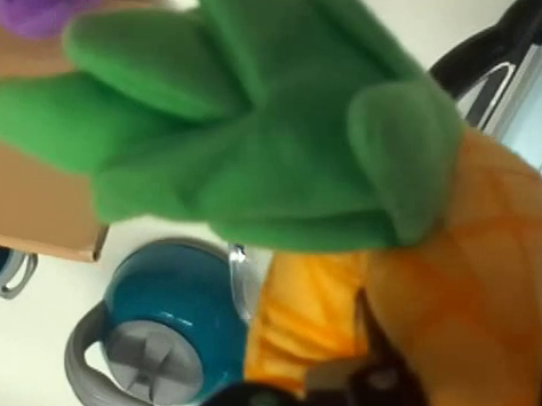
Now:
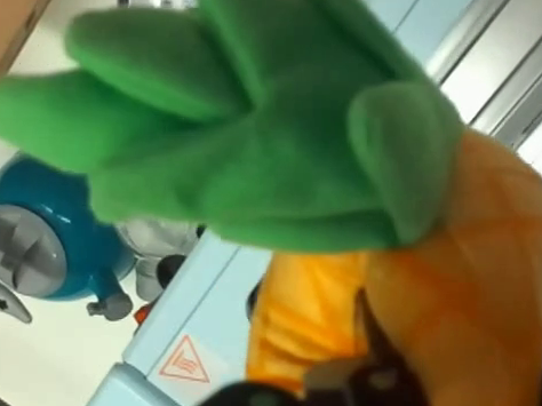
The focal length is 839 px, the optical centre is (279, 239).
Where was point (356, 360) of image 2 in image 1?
on the gripper
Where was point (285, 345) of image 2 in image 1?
moved
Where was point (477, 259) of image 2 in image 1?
moved
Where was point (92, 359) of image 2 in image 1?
out of view
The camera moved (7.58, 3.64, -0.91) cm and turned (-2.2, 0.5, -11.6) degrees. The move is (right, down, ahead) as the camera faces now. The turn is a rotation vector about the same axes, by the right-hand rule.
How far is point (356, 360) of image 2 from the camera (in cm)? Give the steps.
In image 1: it moves with the camera, so can't triangulate
Depth by eye ~ 15.0 cm
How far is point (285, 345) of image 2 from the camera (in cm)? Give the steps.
In image 1: it moved, so can't triangulate
Depth by eye ~ 16.4 cm
